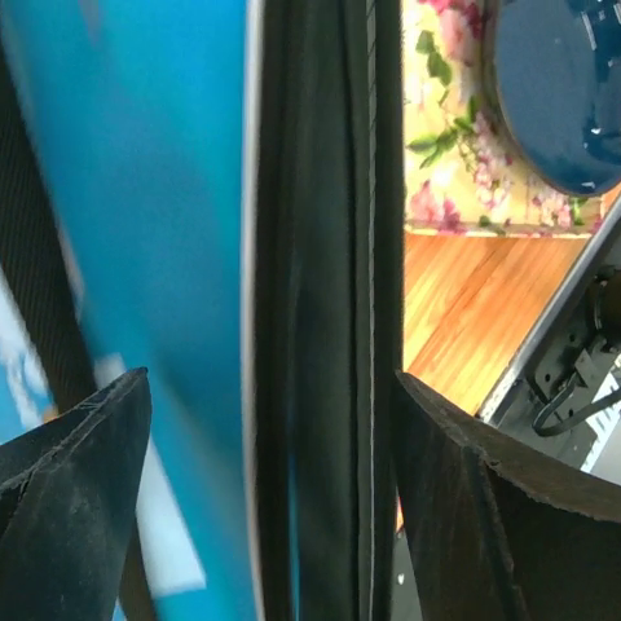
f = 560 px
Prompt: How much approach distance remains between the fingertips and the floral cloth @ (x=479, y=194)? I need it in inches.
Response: About 8.7 in, forward only.

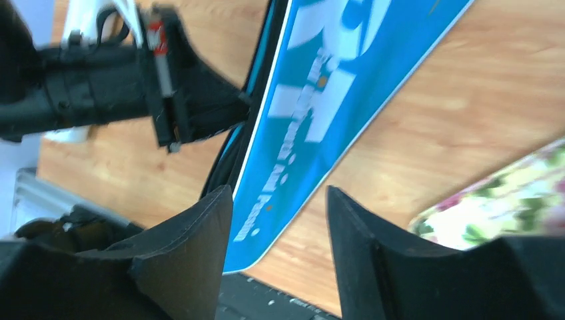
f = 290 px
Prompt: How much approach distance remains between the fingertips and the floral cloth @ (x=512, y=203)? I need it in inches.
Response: About 2.8 in, forward only.

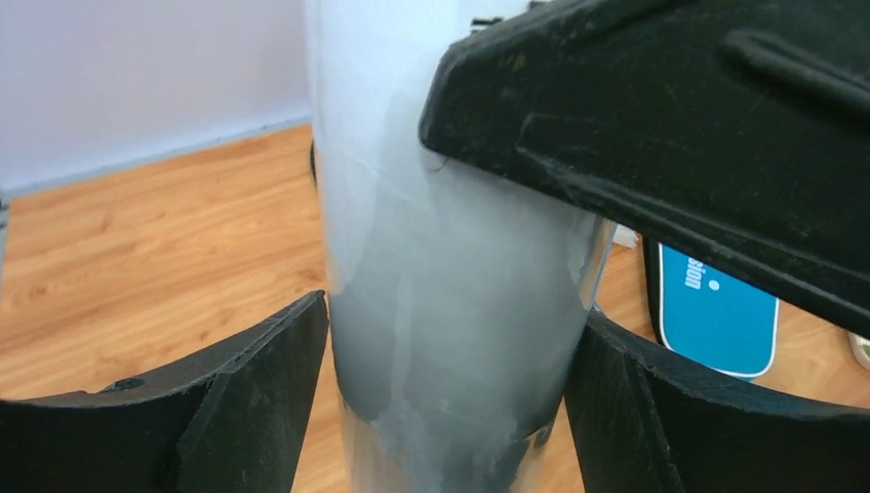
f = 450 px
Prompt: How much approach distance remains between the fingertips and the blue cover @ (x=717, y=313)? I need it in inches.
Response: About 5.6 in, forward only.

